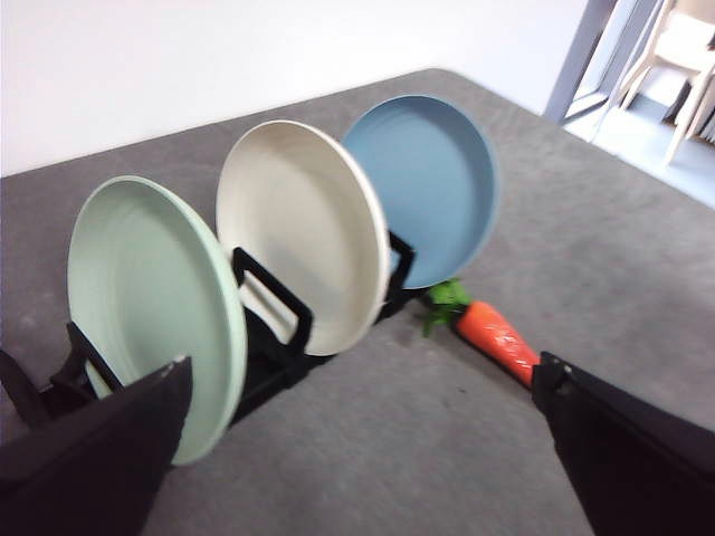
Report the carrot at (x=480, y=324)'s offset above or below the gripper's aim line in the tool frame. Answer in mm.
Down: 159 mm

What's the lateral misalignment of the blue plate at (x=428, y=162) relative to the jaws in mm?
Right: 66 mm

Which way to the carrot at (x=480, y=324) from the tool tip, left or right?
Right

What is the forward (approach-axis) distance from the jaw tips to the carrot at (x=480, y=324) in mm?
342 mm

